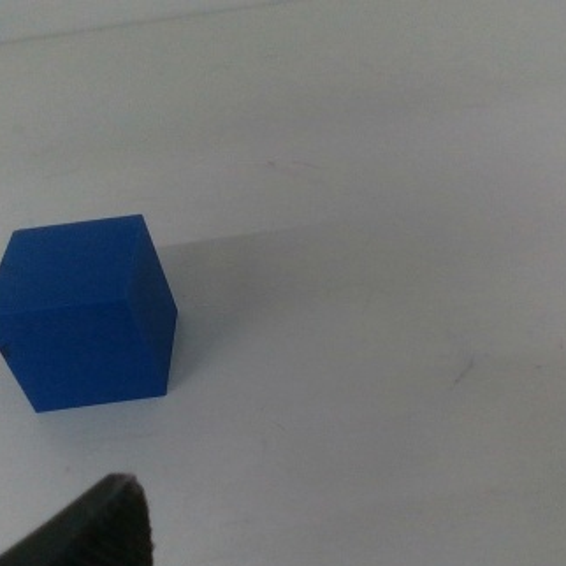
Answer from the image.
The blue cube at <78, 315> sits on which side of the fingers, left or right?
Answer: left
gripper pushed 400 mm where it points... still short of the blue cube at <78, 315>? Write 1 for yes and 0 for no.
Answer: 0
